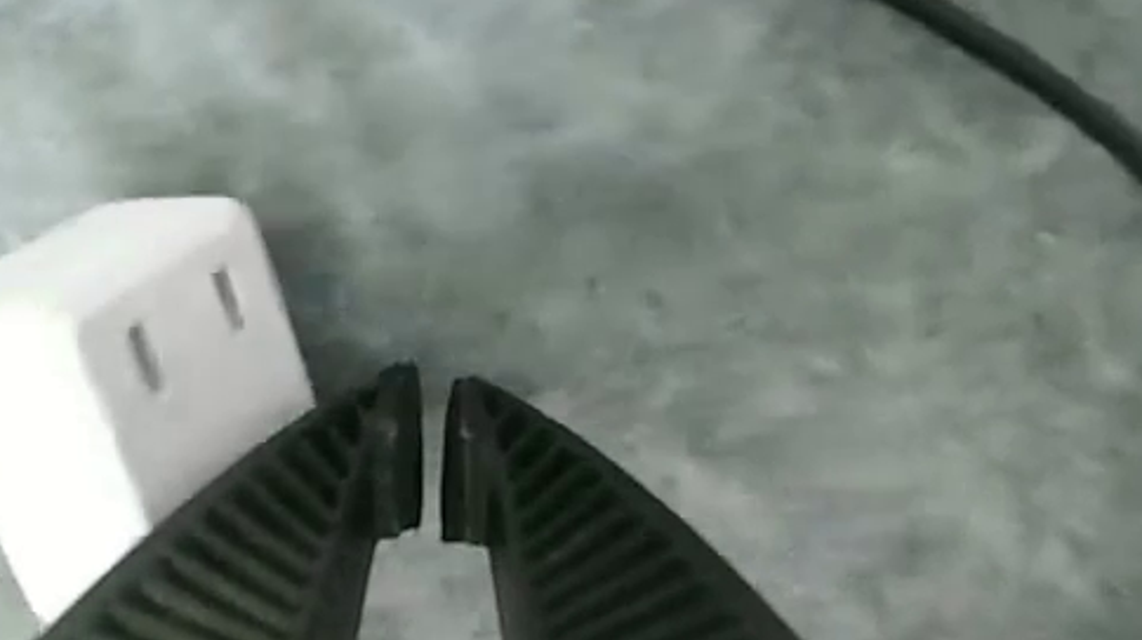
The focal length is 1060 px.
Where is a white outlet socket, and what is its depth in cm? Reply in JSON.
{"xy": [118, 377], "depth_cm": 9.5}
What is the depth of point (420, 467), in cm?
12.0
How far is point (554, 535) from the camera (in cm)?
10.1
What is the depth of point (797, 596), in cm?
13.5
